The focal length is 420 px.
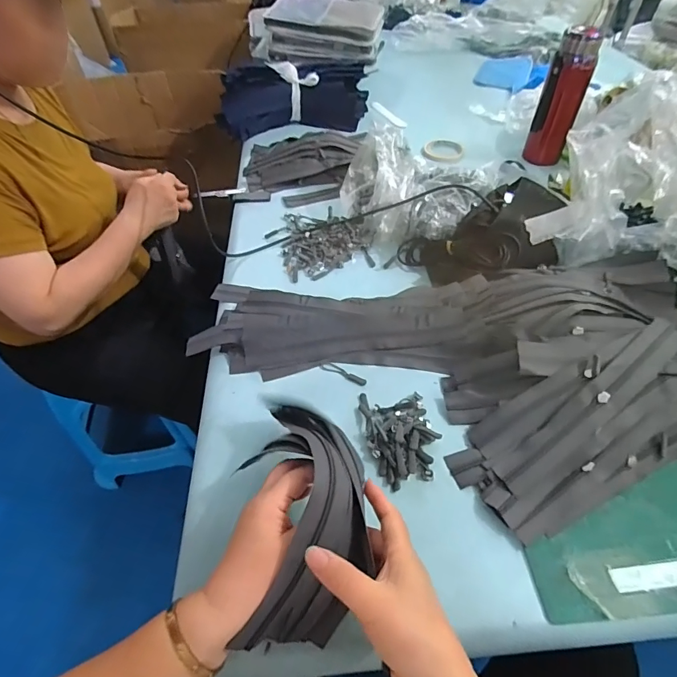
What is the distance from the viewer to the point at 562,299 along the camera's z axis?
0.519 metres

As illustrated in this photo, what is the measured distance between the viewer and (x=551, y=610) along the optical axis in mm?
365

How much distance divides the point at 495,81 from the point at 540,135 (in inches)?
17.70

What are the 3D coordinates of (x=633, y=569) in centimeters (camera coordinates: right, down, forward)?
(27.2, 21.3, 38.5)

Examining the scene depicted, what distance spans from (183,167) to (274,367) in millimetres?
917

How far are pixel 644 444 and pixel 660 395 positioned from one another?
2.24 inches

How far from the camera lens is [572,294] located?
51.4cm

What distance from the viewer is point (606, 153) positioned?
24.49 inches

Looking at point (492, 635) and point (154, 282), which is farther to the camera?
point (154, 282)

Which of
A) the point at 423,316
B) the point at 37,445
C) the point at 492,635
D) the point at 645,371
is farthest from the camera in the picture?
the point at 37,445

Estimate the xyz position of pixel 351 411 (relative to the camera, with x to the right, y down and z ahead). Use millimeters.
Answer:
(16, 88, 503)

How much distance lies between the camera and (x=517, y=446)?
1.488 feet

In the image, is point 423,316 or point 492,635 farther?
point 423,316

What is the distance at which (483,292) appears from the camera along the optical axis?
57.4 cm

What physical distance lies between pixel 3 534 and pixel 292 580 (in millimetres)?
1281

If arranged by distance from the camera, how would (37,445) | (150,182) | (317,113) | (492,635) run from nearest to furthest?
(492,635) < (150,182) < (317,113) < (37,445)

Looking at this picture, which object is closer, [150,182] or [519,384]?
[519,384]

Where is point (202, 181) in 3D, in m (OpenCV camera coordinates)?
(-0.412, -0.474, 1.258)

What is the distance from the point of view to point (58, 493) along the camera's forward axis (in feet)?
3.968

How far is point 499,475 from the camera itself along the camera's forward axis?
435 millimetres

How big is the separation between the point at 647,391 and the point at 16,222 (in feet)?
2.720

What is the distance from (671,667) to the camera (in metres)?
0.904

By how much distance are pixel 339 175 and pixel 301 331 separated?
0.447m
